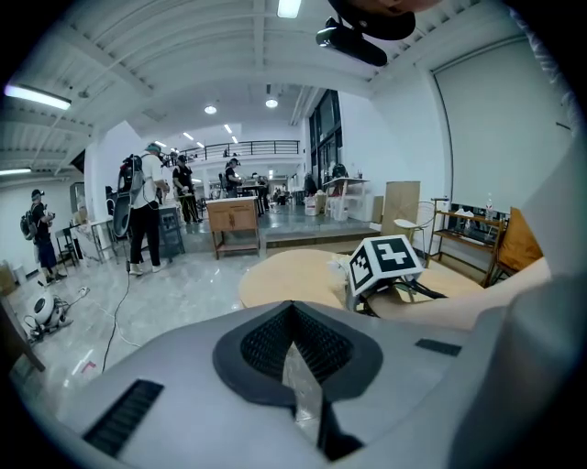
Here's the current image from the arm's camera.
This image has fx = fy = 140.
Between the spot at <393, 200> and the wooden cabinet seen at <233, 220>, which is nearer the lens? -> the wooden cabinet seen at <233, 220>
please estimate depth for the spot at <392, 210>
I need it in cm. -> 187 cm
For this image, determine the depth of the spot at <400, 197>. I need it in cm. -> 170 cm
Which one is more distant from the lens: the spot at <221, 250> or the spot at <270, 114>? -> the spot at <270, 114>
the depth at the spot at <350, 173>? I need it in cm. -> 292 cm
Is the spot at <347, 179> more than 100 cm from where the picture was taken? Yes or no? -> yes
